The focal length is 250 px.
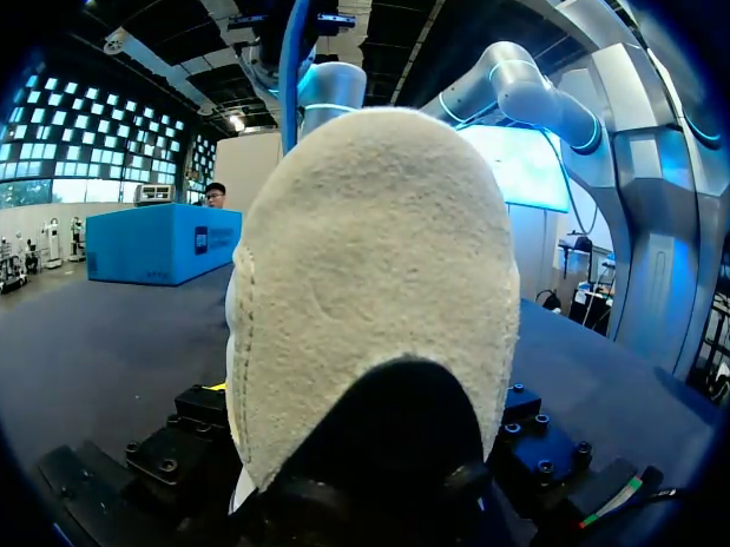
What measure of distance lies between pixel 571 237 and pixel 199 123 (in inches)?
306.04

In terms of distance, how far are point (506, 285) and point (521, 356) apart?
0.200 meters

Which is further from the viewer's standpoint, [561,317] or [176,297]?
[561,317]

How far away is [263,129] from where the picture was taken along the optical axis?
501.4cm

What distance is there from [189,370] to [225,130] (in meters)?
7.005

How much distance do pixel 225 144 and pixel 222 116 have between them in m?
3.888

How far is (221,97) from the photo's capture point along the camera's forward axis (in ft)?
12.274

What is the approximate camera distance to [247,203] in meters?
2.300

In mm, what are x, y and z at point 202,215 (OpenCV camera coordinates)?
(-325, -120, 413)

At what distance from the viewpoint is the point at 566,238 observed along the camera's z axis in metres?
2.177

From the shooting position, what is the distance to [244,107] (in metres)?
4.390

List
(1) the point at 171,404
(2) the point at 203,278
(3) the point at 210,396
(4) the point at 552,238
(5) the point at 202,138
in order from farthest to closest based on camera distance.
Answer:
(5) the point at 202,138, (4) the point at 552,238, (2) the point at 203,278, (1) the point at 171,404, (3) the point at 210,396

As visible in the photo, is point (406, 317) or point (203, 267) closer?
point (406, 317)

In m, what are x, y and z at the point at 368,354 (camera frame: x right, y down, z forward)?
(0.001, 0.015, 0.043)

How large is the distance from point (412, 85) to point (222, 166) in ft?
12.776

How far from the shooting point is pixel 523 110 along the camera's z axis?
0.331 m

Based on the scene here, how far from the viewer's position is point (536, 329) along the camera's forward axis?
0.263m

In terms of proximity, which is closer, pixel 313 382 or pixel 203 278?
pixel 313 382

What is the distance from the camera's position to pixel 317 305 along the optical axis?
0.045m

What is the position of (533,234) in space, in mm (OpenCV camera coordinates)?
(1765, -424, 2158)

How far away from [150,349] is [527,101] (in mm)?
646

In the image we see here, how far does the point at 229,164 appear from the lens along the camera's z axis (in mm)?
2176

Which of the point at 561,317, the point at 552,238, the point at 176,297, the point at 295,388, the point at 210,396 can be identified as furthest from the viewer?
the point at 552,238
